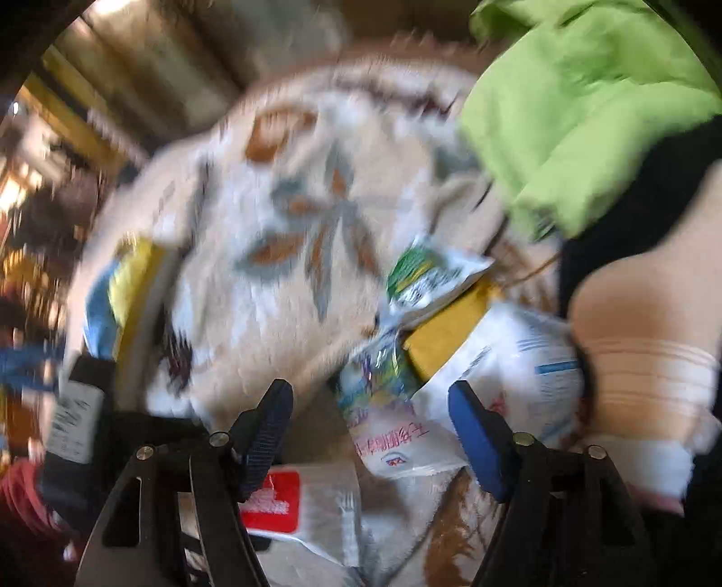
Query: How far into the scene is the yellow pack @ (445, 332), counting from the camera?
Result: 5.8 in
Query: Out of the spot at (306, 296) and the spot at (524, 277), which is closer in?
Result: the spot at (524, 277)
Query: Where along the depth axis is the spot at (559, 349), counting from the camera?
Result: 4.8 in
